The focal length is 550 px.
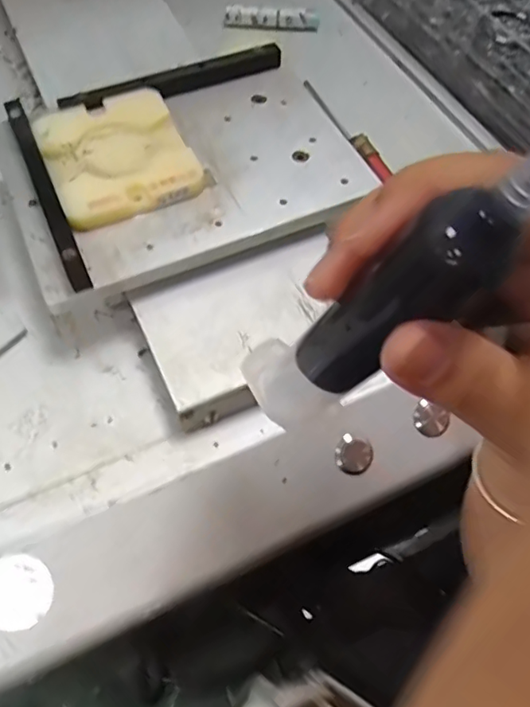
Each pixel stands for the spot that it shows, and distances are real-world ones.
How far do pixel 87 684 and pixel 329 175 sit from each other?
13.65 inches

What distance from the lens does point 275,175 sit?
326mm

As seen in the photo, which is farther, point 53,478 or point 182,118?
point 182,118

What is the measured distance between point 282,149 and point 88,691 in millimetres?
357

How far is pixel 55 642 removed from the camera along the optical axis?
9.92 inches

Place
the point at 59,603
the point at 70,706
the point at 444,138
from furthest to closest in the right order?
the point at 444,138
the point at 70,706
the point at 59,603

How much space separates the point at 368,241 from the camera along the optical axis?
5.31 inches

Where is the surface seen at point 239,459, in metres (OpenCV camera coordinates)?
(-0.013, 0.053, 0.278)

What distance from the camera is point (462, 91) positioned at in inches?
16.48

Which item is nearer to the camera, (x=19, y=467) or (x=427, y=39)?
(x=19, y=467)

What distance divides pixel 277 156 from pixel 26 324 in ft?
0.582

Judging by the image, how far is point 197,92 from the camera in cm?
35.8

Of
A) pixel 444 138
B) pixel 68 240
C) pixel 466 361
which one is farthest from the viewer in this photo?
pixel 444 138

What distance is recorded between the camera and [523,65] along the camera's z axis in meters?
0.382

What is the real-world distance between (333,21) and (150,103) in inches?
9.50

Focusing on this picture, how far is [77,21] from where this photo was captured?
439mm

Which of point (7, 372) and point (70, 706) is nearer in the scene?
point (7, 372)

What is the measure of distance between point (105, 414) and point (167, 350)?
4.7 centimetres

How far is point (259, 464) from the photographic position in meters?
0.279

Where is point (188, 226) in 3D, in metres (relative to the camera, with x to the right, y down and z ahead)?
(-0.042, -0.069, 0.301)

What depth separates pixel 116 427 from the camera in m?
0.285

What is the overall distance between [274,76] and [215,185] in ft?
0.368

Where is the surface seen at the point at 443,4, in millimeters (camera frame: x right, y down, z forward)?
(139, -272, 430)
